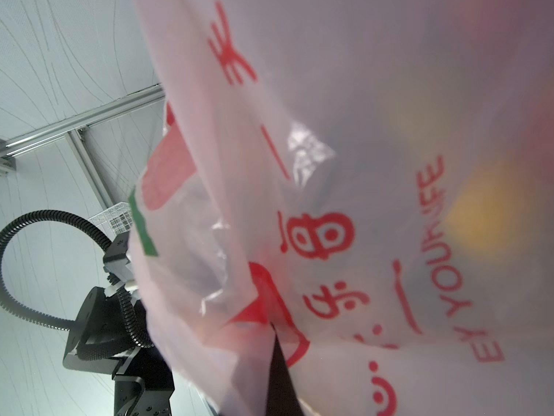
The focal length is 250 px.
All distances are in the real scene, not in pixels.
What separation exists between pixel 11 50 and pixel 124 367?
0.520 m

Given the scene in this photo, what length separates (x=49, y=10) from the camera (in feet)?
1.181

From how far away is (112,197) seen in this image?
25.93 inches

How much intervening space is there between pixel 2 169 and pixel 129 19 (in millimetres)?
484

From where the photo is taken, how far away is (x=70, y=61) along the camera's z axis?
461mm

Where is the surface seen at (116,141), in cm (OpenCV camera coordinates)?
(-46.7, -18.1, 67.4)

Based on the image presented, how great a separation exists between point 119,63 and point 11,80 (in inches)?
7.93

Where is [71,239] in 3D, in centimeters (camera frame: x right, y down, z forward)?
(-54.9, 7.9, 61.8)

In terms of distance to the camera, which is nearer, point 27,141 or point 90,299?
point 90,299

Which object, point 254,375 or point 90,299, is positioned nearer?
point 254,375

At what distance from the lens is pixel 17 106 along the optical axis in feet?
1.587

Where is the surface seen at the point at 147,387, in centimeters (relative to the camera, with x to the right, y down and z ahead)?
(-14.8, 19.2, 27.7)

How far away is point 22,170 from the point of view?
1.939 ft

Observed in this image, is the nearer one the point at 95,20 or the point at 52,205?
the point at 95,20

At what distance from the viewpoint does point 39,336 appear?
1.912ft

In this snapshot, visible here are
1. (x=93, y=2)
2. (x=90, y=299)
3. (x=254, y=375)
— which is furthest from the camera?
(x=93, y=2)

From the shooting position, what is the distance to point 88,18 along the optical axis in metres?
0.409

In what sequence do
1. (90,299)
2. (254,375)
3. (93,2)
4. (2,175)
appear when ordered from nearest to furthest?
(254,375) < (90,299) < (93,2) < (2,175)

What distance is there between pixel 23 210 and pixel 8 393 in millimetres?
410

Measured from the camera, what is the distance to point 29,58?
40.8cm

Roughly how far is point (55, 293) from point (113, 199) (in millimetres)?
260

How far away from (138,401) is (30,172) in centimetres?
65.6

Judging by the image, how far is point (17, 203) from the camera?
58.4cm
